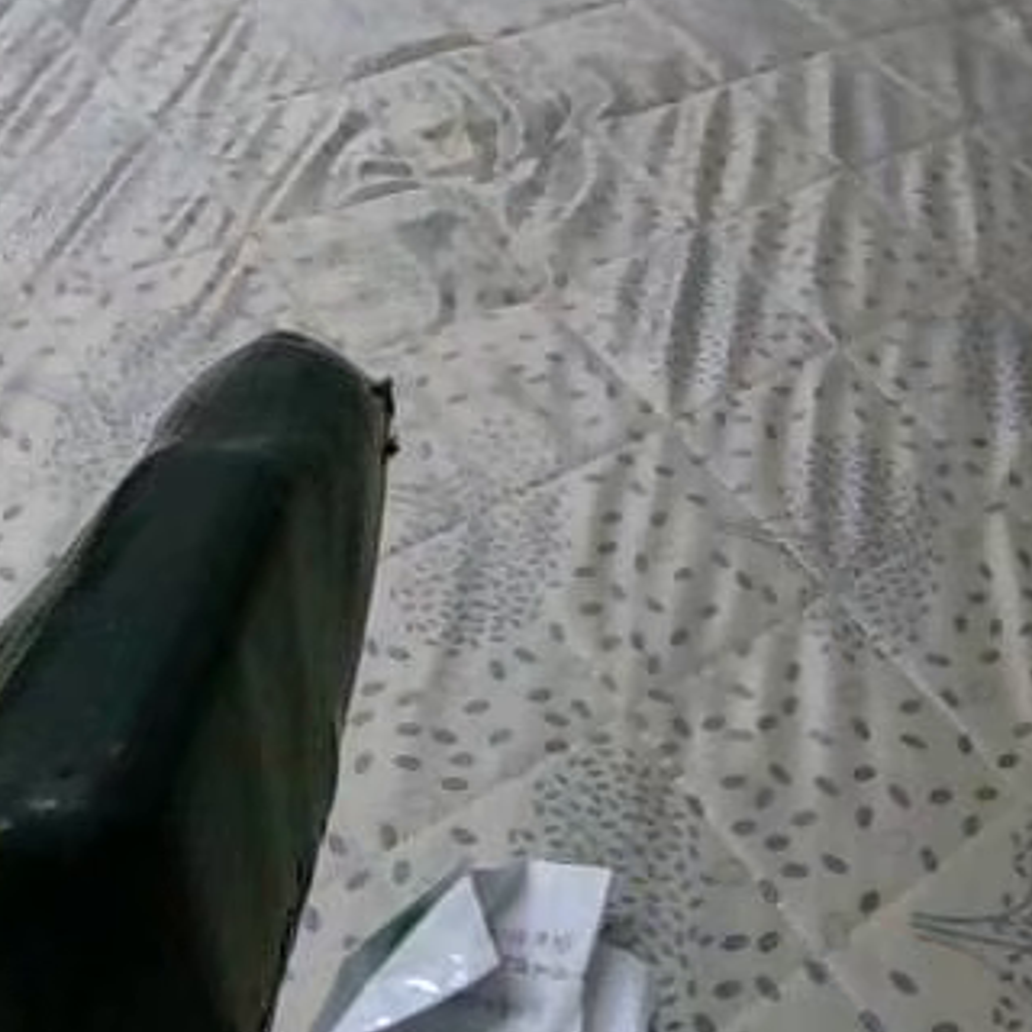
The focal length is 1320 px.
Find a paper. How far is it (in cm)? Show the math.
Location: (488, 1014)
Edges: (330, 998), (649, 998)
Apparent size = 649 − 330 = 319 px
Physical size ≈ 9.2 cm
Depth = focal length × physical size / apparent size = 1320 × 9.2 / 319 = 38.1 cm
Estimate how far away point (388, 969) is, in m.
0.36
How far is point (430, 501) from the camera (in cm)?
51.3
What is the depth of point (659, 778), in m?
0.44
